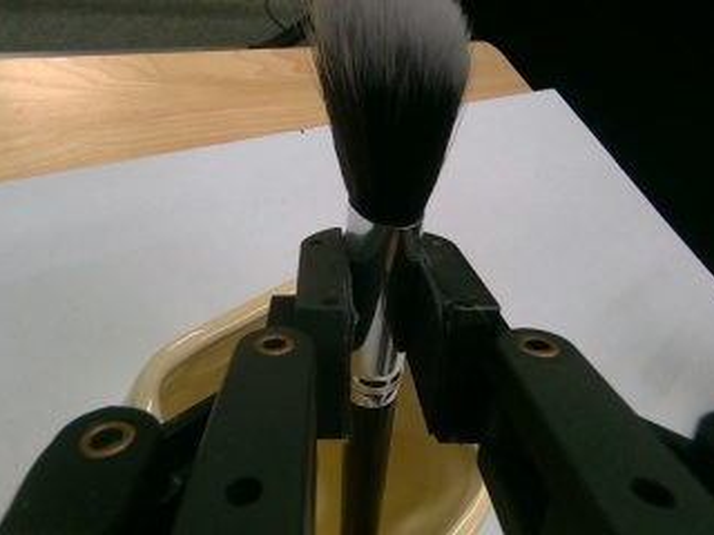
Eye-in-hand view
### The spot at pixel 300,469 is how far from the camera? Report lengths in cm.
roughly 5.2 cm

### Estimate how far from the lens the spot at pixel 454,81 is. Report lengths in cm.
roughly 7.8 cm

### Order the spot at pixel 166,335 and the spot at pixel 592,279 by distance to the camera: which is closest?
the spot at pixel 166,335

### Less than 60 cm from the camera: is that where the spot at pixel 494,195 is? Reply YES or NO.
YES

